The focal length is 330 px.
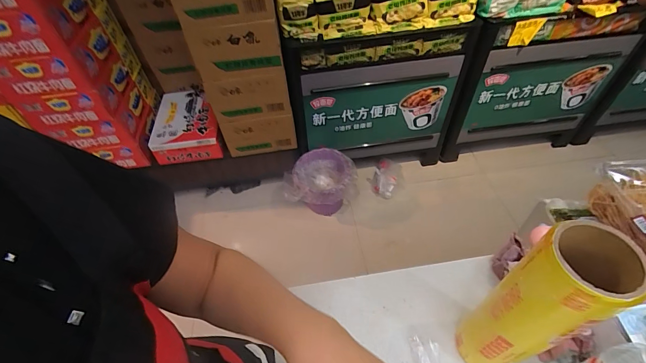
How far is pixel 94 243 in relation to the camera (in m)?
0.210

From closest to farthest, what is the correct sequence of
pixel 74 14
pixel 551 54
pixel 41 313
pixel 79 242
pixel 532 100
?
pixel 41 313 → pixel 79 242 → pixel 74 14 → pixel 551 54 → pixel 532 100

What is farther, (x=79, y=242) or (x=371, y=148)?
(x=371, y=148)

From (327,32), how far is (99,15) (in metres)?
0.990

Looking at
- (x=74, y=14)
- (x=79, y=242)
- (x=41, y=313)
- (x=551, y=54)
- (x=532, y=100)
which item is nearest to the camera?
(x=41, y=313)

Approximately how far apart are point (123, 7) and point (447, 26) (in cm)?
141.5

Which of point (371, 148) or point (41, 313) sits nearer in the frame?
point (41, 313)

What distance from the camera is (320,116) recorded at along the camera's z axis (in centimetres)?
155.7

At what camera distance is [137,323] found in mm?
227

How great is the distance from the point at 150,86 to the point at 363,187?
1252 millimetres

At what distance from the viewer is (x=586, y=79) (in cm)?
152.7

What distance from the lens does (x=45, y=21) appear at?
1083 millimetres

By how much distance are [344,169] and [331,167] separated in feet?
0.224

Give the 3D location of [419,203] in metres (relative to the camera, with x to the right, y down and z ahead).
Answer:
(0.488, 0.112, 1.675)

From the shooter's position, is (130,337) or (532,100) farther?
(532,100)

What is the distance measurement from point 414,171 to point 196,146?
1.085 metres

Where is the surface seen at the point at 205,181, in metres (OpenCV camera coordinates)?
(-0.661, 0.001, 1.847)

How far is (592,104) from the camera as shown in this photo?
1.638 metres

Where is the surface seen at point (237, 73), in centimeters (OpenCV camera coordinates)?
(-33.9, -42.9, 130.4)

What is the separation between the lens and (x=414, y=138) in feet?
5.509

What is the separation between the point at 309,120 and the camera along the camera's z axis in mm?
1572

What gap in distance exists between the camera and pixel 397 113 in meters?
1.580

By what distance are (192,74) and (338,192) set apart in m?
1.019
